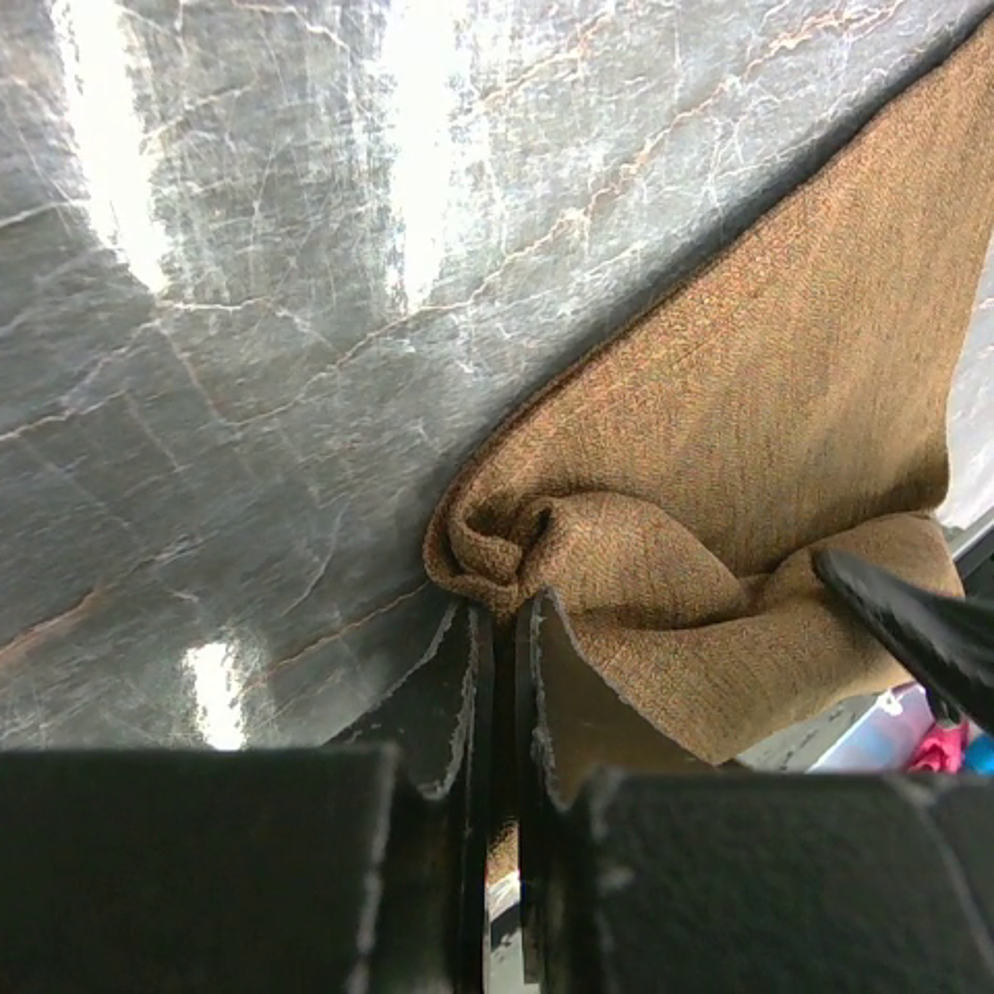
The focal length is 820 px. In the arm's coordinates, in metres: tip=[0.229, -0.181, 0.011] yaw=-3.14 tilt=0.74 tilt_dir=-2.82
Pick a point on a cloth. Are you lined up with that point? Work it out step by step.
Cloth: pixel (761, 423)
Where the gripper would land if lowered straight down: (488, 585)
Gap right in the picture ≈ 0.083 m
Gap up in the picture ≈ 0.001 m
Picture right, in the arm's axes = (cos(yaw), sin(yaw)) = (cos(-3.14), sin(-3.14)) = (-1.000, -0.002)
Picture up, in the arm's axes = (-sin(yaw), cos(yaw)) = (0.002, -1.000)
Move = gap right · picture right + gap up · picture up = 0.083 · (-1.000, -0.002) + 0.001 · (0.002, -1.000) = (-0.083, -0.001) m
Target = tip + move = (0.229, -0.181) + (-0.083, -0.001) = (0.146, -0.182) m
Distance to move = √((-0.083)² + (-0.001)²) = 0.083 m
Lined up (within 0.02 m)? 0.083 ≥ 0.02, so no
